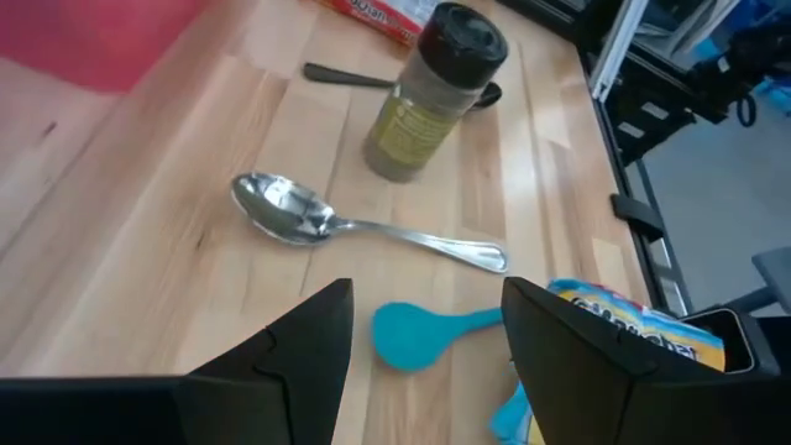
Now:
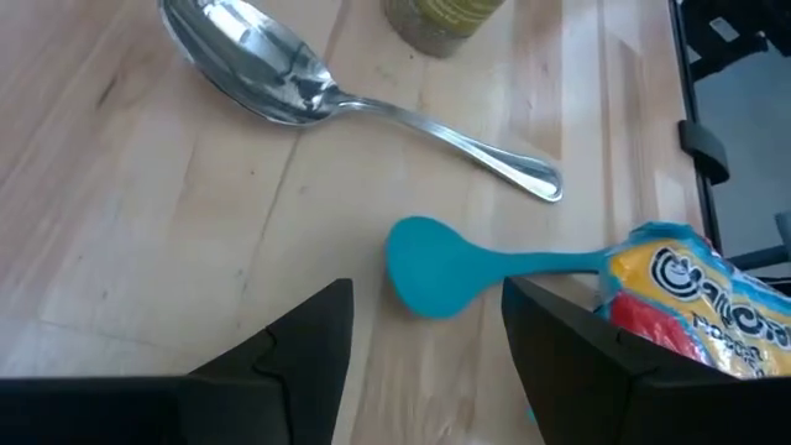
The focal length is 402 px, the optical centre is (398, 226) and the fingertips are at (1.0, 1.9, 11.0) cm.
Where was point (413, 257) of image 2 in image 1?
[392, 331]
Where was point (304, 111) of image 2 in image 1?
[315, 236]
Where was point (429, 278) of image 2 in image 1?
[405, 339]
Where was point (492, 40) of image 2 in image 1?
[443, 164]
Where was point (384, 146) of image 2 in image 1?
[369, 250]
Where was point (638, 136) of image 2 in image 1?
[573, 211]
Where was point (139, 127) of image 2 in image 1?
[219, 258]
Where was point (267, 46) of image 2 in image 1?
[292, 202]
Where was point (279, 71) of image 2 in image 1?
[300, 214]
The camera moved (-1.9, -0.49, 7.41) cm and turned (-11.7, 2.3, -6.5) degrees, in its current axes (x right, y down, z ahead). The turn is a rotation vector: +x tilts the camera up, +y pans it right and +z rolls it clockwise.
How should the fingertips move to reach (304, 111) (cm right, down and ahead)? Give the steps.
Same point in image 1: (315, 236)
Lens distortion: small
With the camera's turn undone = (315, 236) rotated by (11.7, -2.3, 6.5) degrees = (300, 142)
Parallax in y = 142 - 111 = 31 px
Pixels from centre = 142 - 226 = -84 px
Depth = (focal length × move down - pixels from centre × move ahead) / parallax = (402 × (-0.49) - (-84) × 7.41) / 31 = (-196.98 - (-622.44)) / 31 = 425.46 / 31 = 13.7 cm
Right of the camera = (x - centre x) × depth / focal length = (304 - 398) × 13.7 / 402 = -3.2 cm
Down from the camera = (y - centre y) × depth / focal length = (111 - 226) × 13.7 / 402 = -3.9 cm
From the fingertips = (right, down, depth) - fingertips = (-3.2, -3.9, 13.7) - (1.0, 1.9, 11.0) = (-4.2, -5.8, 2.7) cm
Between the fingers? no
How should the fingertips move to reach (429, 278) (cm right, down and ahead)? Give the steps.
Same point in image 1: (405, 339)
Lens distortion: small
With the camera's turn undone = (405, 339) rotated by (11.7, -2.3, 6.5) degrees = (381, 253)
Parallax in x = 381 - 429 = -48 px
Pixels from centre = 381 - 398 = -17 px
Depth = (focal length × move right - pixels from centre × move ahead) / parallax = (402 × (-1.9) - (-17) × 7.41) / (-48) = (-763.8 - (-125.97)) / (-48) = -637.83 / (-48) = 13.3 cm
Right of the camera = (x - centre x) × depth / focal length = (429 - 398) × 13.3 / 402 = 1.0 cm
Down from the camera = (y - centre y) × depth / focal length = (278 - 226) × 13.3 / 402 = 1.7 cm
From the fingertips = (right, down, depth) - fingertips = (1.0, 1.7, 13.3) - (1.0, 1.9, 11.0) = (0.0, -0.2, 2.3) cm
Between the fingers? no
